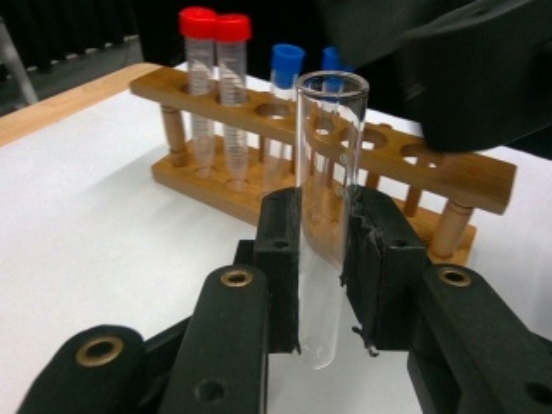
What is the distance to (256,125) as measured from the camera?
0.719 feet

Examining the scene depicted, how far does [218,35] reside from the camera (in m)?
0.212

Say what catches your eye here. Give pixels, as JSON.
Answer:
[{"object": "clear glass test tube", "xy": [330, 173]}]

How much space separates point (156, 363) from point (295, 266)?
0.101 feet

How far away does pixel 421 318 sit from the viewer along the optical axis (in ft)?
0.233

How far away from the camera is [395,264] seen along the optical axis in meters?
0.073

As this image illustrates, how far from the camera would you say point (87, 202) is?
0.292 meters

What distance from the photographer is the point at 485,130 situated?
6.2 cm

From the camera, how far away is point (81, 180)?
0.312 m

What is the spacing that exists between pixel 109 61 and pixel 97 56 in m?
0.116

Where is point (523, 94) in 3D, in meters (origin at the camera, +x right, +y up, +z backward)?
(0.040, 0.018, -0.058)

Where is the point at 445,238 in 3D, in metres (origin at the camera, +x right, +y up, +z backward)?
(0.094, -0.018, -0.204)

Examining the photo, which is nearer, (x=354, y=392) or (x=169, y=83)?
(x=354, y=392)

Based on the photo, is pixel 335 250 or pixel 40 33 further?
pixel 40 33

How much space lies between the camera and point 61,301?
22.6 centimetres

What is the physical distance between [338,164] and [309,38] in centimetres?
98.3

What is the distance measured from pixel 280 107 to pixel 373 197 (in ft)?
0.491

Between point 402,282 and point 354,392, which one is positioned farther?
point 354,392
